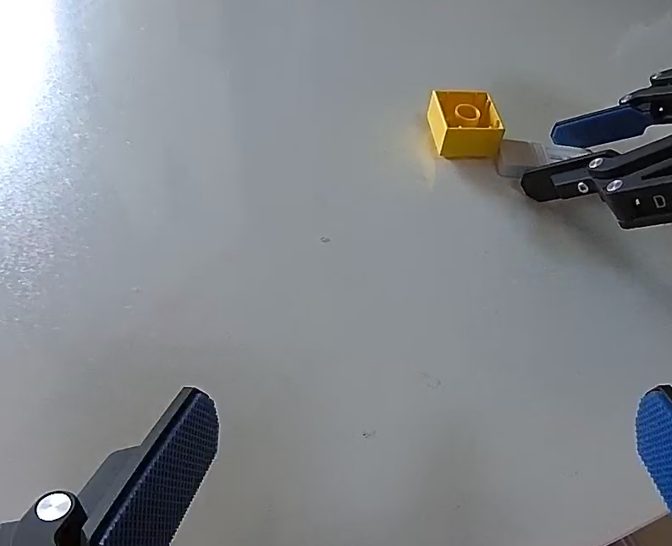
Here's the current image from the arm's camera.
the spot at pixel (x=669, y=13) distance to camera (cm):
40.9
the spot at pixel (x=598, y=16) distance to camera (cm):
37.6
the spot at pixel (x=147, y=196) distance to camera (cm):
24.2
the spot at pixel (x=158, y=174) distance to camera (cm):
25.0
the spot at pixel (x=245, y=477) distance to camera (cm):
17.6
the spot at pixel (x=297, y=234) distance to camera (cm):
23.3
